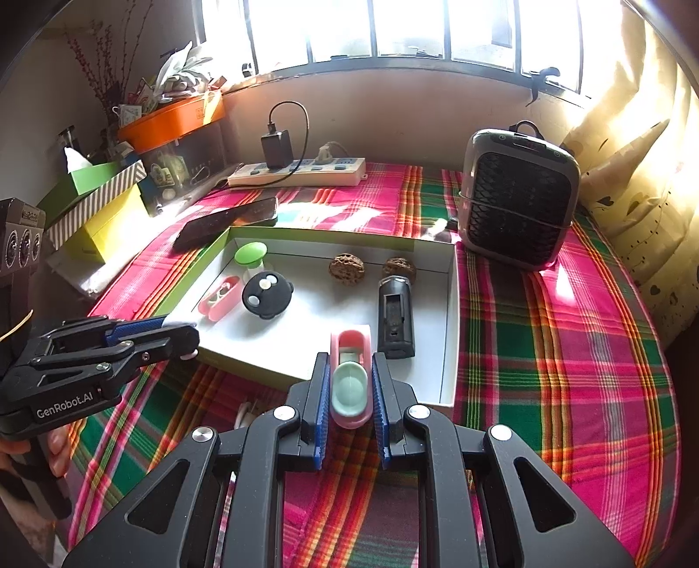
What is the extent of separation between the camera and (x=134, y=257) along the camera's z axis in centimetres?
34.8

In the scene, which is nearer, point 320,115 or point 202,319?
point 202,319

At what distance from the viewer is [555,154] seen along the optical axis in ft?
0.514

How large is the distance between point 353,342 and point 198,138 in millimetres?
619

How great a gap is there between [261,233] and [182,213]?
0.284 meters

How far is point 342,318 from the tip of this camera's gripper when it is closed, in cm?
9.3

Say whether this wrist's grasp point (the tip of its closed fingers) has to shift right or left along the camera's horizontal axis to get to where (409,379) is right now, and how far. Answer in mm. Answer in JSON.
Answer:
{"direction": "right", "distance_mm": 42}

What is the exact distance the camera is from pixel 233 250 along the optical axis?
29.1 cm

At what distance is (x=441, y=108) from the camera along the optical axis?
39.8cm

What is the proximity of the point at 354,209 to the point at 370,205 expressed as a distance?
0.080ft

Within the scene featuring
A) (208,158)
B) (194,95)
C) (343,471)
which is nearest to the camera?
(343,471)

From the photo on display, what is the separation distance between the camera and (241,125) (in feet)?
1.767

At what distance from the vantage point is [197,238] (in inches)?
12.68

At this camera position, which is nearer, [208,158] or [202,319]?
[202,319]

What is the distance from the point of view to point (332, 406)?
0.102 m

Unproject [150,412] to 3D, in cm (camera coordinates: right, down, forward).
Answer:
(-16.7, 10.2, 16.7)

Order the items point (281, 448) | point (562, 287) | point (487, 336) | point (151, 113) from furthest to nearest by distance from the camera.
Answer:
point (151, 113) → point (562, 287) → point (487, 336) → point (281, 448)

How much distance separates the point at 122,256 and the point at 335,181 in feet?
1.338

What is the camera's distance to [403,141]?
47.1 cm

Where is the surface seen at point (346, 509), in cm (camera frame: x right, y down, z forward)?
(-0.1, 12.8, 12.2)

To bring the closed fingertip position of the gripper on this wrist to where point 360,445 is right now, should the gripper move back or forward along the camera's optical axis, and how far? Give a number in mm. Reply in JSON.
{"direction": "forward", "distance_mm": 21}

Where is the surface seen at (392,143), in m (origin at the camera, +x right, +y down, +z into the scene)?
(0.091, -0.303, 0.480)

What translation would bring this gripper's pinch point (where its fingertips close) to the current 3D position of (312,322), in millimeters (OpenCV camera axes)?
(-30, -12, 92)

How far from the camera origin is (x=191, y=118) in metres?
0.401

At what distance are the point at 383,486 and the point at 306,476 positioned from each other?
0.157ft

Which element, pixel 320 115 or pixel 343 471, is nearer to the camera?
pixel 343 471

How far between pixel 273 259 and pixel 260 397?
15.5cm
